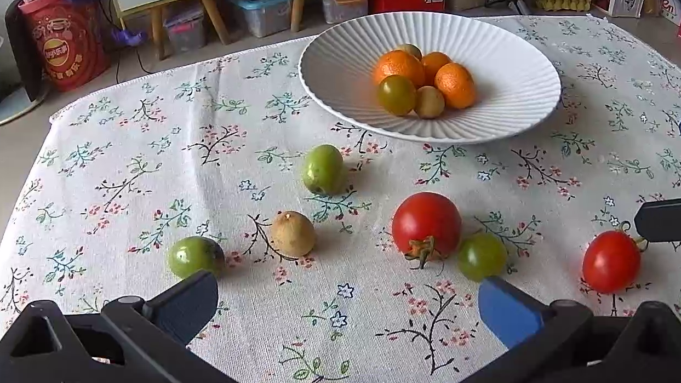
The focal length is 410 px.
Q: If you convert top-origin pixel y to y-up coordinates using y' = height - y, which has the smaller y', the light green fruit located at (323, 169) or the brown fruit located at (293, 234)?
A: the brown fruit
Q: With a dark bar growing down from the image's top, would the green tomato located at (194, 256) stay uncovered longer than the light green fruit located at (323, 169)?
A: yes
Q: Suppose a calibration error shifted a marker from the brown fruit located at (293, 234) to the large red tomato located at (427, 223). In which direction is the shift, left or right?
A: right
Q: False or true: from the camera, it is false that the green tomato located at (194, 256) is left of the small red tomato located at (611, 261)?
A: false
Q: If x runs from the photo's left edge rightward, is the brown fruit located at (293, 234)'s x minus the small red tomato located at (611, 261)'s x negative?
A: yes
